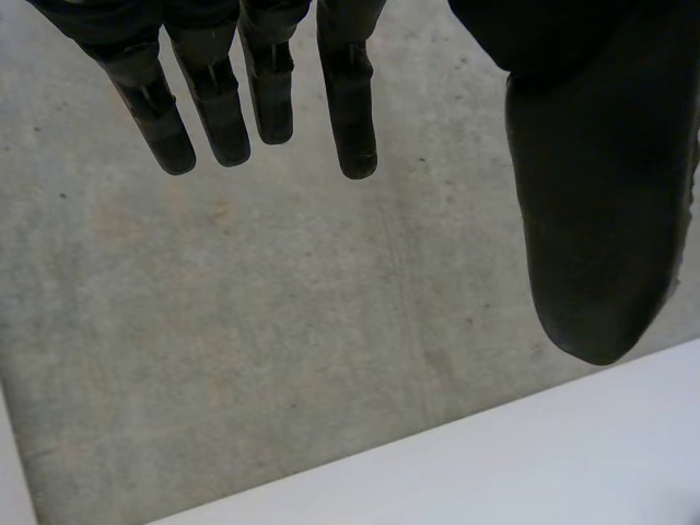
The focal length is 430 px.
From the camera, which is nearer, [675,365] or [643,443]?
[643,443]

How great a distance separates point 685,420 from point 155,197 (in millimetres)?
806

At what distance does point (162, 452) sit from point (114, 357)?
0.496ft

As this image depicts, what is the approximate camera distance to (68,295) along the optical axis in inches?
22.84

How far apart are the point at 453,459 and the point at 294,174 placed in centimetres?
47.2

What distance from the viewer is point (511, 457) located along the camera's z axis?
0.59 metres

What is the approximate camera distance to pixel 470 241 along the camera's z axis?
708 millimetres

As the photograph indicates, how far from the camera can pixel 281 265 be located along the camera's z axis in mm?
640

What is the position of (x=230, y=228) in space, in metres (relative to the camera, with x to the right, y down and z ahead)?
(-0.176, -0.055, 0.624)

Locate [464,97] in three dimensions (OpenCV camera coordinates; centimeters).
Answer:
(18.7, -27.8, 70.6)

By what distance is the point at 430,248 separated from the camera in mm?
692

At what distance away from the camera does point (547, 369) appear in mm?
739

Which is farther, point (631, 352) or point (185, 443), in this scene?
point (631, 352)

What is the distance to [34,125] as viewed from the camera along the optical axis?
572 mm

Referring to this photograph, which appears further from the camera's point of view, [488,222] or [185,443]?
[488,222]

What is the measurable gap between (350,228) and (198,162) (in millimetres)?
241

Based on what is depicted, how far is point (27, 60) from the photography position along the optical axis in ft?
1.87

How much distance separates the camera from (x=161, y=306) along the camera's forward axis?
1.983ft

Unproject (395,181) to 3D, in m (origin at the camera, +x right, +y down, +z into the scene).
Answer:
(0.070, -0.135, 0.680)

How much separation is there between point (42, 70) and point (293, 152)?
0.35 metres

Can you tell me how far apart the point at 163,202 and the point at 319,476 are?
0.45 meters
